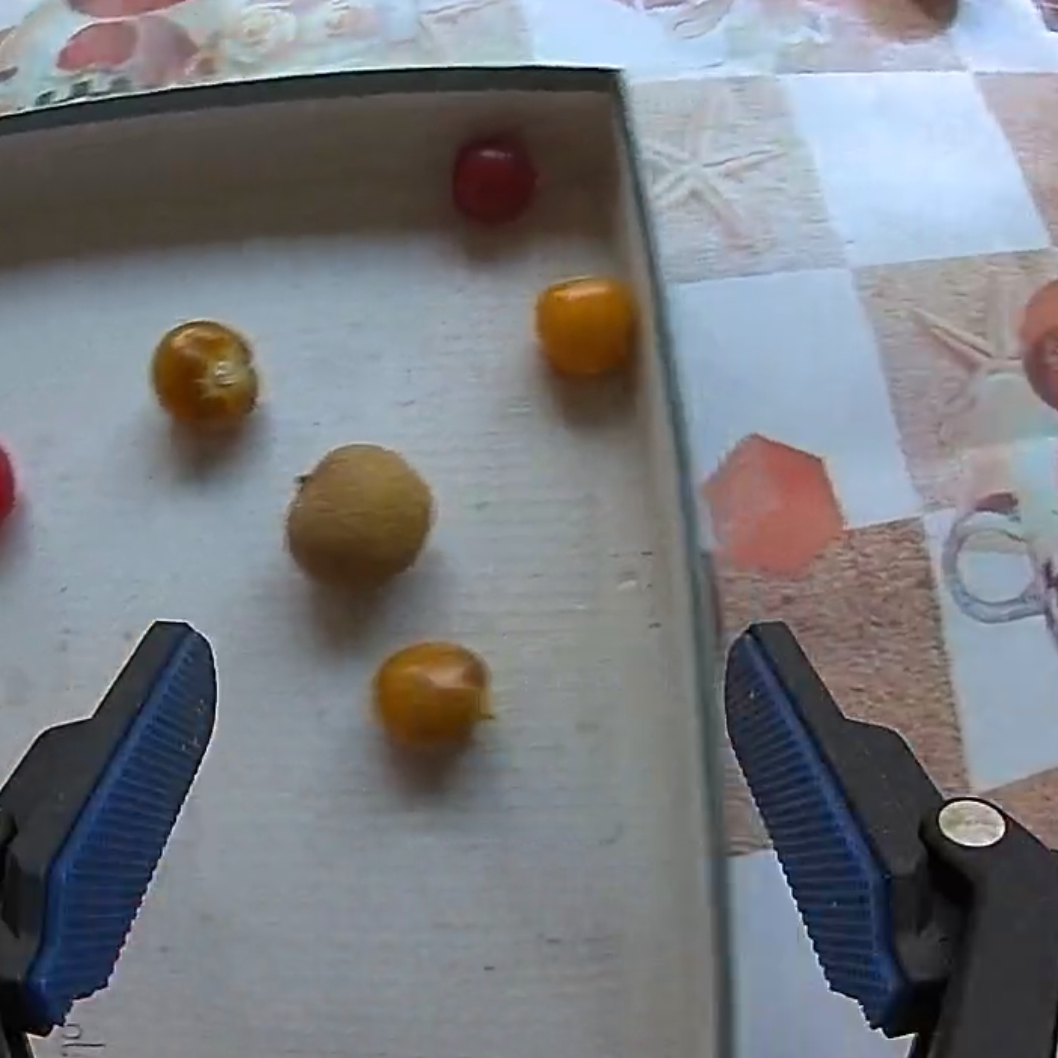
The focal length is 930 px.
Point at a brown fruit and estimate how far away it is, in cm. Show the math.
Position in the image: (363, 517)
Opposite edges: (306, 571), (411, 467)
Size in pixels = sqrt((411 - 306)^2 + (571 - 467)^2) = 148 px
True size ≈ 2.8 cm
Depth = focal length * true size / size in pixels = 930 * 2.8 / 148 = 17.6 cm
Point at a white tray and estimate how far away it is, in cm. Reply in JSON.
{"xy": [404, 1048], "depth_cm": 14.5}
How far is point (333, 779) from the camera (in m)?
0.17
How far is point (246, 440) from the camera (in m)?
0.20
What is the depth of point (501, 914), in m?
0.16
